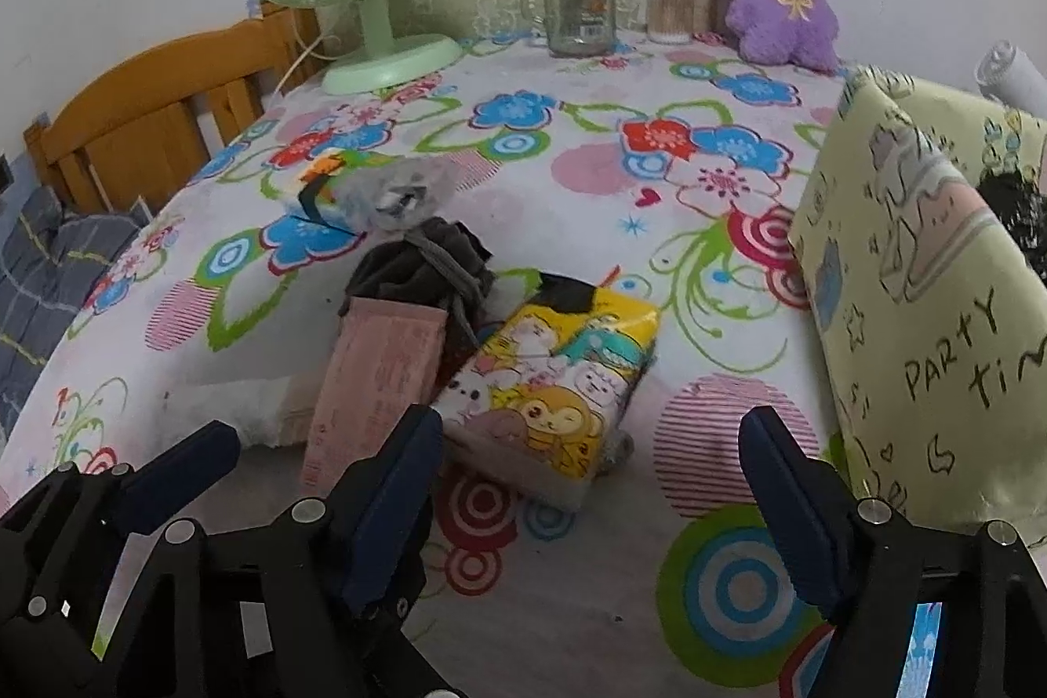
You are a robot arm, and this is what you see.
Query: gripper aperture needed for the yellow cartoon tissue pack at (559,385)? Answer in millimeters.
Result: Approx. 51 millimeters.
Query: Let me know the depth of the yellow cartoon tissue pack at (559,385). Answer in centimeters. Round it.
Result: Approx. 14 centimeters.
